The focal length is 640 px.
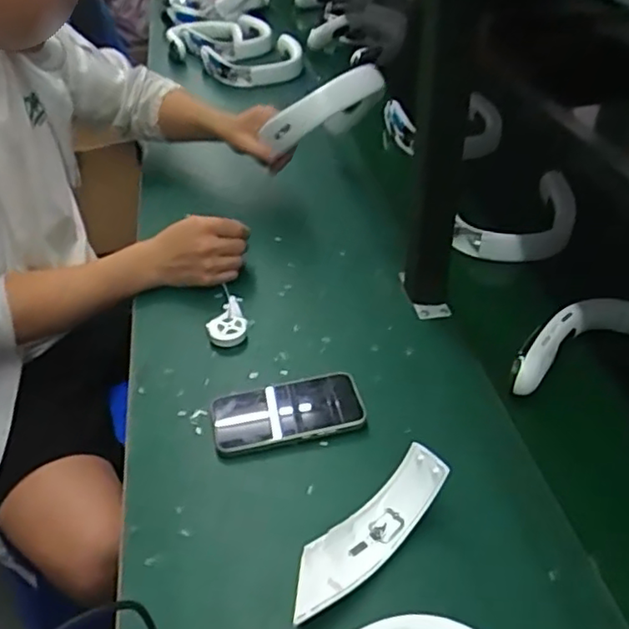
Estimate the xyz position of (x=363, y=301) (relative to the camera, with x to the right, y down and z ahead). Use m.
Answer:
(0.063, -0.017, 0.820)

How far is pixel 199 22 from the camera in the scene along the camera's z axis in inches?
69.47

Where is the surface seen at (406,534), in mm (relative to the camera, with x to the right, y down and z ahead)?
(80, 190, 552)

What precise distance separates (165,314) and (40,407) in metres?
0.401

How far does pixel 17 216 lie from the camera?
851mm

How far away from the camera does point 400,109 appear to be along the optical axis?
124.9 cm

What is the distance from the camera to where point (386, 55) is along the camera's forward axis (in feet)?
5.163

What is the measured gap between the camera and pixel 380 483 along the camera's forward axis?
0.591 metres

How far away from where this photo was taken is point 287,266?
891 mm

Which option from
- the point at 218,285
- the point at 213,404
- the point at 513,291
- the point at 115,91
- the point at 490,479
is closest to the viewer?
the point at 490,479

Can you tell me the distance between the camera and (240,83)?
146.7 cm

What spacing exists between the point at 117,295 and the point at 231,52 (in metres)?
0.999

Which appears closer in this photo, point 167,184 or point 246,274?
point 246,274

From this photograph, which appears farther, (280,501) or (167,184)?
(167,184)

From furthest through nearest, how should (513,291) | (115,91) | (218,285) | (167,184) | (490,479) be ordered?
(167,184), (115,91), (513,291), (218,285), (490,479)

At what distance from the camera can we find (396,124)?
1.219 metres

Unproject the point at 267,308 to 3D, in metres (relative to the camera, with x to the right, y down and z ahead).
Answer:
(-0.061, -0.008, 0.821)

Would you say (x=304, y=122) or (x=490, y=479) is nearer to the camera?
(x=490, y=479)

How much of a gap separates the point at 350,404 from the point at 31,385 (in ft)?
2.084

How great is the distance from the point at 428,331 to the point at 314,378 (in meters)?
0.162

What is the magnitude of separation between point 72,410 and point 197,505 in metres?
0.551

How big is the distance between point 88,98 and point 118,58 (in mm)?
84

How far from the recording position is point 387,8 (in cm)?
165.4
